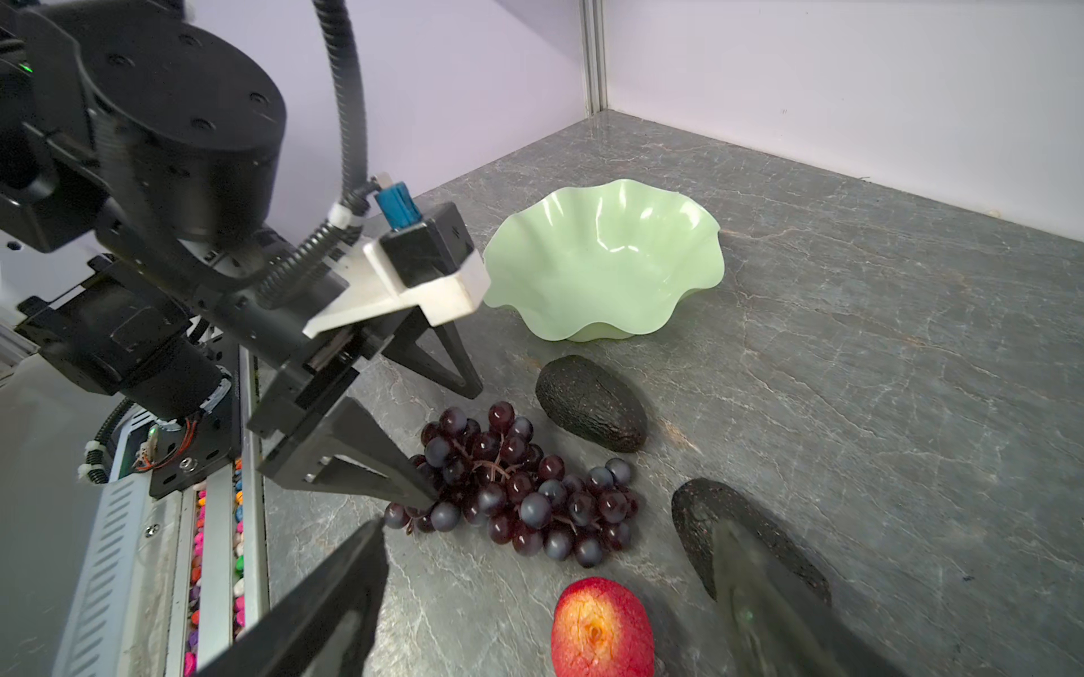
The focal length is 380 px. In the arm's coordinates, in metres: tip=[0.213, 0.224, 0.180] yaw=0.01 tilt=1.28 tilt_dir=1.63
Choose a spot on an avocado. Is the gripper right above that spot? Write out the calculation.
Avocado: at (703, 515)
Spot straight below the gripper: (589, 639)
Offset right in the image ≈ 0.068 m
Offset up in the image ≈ 0.049 m
Image right, in the arm's axes = (cos(yaw), sin(yaw)) = (cos(0.01), sin(0.01)) = (1.000, 0.010)
Image up, in the arm's axes = (-sin(yaw), cos(yaw)) = (-0.010, 1.000)
Move = offset right * image right + offset up * image up = 0.068 * (1.000, 0.010) + 0.049 * (-0.010, 1.000) = (0.068, 0.050) m
Goal = tip + move = (0.213, 0.224) + (0.068, 0.050) = (0.281, 0.274) m
Length of the move = sqrt(0.068^2 + 0.050^2) = 0.084 m
Lined up (within 0.02 m)? 0.084 >= 0.02, so no
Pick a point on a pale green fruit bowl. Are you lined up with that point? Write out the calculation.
Pale green fruit bowl: at (604, 258)
Spot straight below the gripper: (589, 639)
Offset right in the image ≈ 0.046 m
Offset up in the image ≈ 0.331 m
Image right, in the arm's axes = (cos(yaw), sin(yaw)) = (cos(0.01), sin(0.01)) = (1.000, 0.010)
Image up, in the arm's axes = (-sin(yaw), cos(yaw)) = (-0.010, 1.000)
Move = offset right * image right + offset up * image up = 0.046 * (1.000, 0.010) + 0.331 * (-0.010, 1.000) = (0.043, 0.331) m
Goal = tip + move = (0.213, 0.224) + (0.043, 0.331) = (0.256, 0.555) m
Length of the move = sqrt(0.043^2 + 0.331^2) = 0.334 m
Lined up (within 0.02 m)? 0.334 >= 0.02, so no
